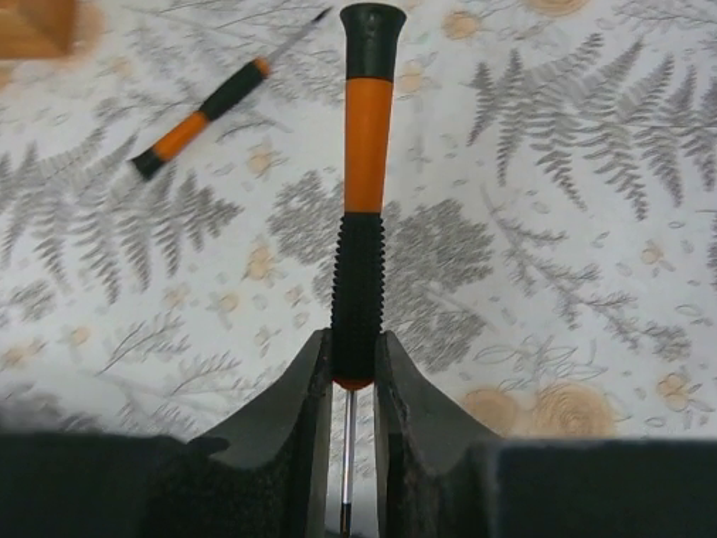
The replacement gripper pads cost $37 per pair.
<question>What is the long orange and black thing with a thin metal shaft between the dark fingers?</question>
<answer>It is a precision-style screwdriver.</answer>
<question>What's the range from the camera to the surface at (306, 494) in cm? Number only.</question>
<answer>7.4</answer>
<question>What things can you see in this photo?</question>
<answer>There are two screwdrivers, dark gripper fingers, a patterned cloth or surface, and part of an orange-brown object in a corner.</answer>
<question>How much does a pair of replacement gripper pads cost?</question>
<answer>$37 per pair</answer>
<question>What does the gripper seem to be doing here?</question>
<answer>It seems to be picking up or holding a tool above a patterned surface.</answer>
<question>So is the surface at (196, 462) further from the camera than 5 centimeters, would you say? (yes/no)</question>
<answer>No</answer>
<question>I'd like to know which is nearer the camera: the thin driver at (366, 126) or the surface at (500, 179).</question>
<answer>thin driver at (366, 126)</answer>
